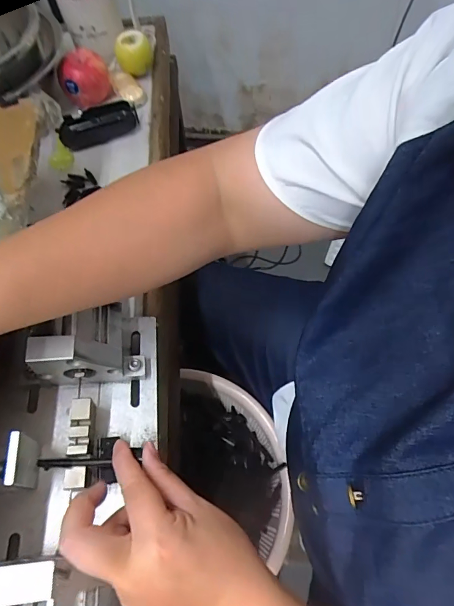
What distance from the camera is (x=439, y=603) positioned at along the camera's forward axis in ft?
0.591

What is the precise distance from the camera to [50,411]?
35.4 centimetres

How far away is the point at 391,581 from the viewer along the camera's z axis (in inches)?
7.72

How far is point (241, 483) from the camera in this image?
554mm

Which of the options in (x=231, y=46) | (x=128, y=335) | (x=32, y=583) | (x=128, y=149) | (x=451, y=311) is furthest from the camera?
(x=231, y=46)

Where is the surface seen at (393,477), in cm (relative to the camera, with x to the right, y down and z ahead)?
(8.4, 8.8, 19.6)

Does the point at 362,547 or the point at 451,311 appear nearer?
the point at 451,311

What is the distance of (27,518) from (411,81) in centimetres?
39.2

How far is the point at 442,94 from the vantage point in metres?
0.163

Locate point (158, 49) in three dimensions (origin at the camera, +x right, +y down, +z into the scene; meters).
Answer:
(-0.114, -0.422, 0.651)

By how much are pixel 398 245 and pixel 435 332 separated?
4.8 centimetres

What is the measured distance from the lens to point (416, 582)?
18.8 centimetres

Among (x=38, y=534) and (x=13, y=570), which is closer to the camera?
(x=13, y=570)

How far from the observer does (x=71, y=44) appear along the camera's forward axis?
61.3cm

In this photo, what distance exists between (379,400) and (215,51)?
109.2cm

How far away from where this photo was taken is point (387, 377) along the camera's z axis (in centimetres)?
21.9

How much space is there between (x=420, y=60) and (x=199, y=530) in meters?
0.289

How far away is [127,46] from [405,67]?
1.744 feet

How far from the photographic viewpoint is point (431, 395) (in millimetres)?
195

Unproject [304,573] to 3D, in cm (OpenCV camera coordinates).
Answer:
(8.9, 30.9, 44.9)

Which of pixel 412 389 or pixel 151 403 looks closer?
pixel 412 389

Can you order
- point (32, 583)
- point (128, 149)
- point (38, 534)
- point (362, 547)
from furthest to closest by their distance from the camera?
point (128, 149) > point (38, 534) > point (32, 583) > point (362, 547)

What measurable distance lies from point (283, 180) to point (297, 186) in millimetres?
11
